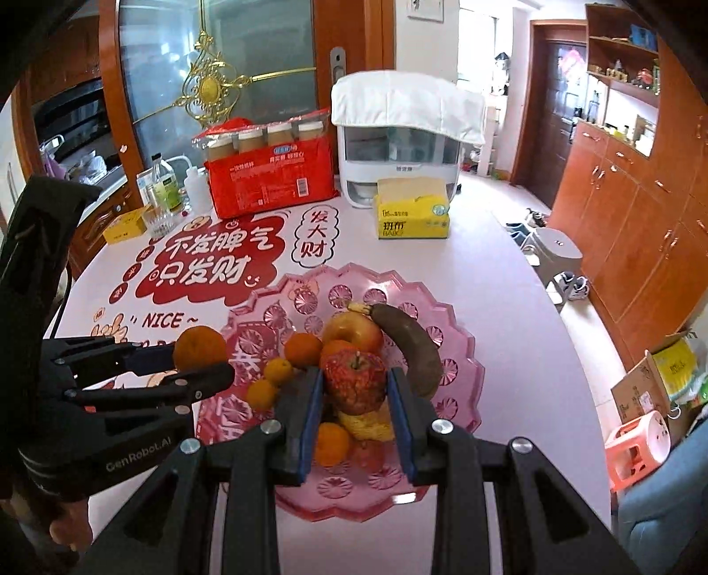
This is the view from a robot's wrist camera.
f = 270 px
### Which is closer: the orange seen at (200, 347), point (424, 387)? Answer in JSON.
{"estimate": "orange seen at (200, 347)"}

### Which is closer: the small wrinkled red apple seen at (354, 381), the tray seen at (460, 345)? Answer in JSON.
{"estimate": "small wrinkled red apple"}

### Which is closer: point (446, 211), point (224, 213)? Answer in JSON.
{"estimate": "point (446, 211)"}

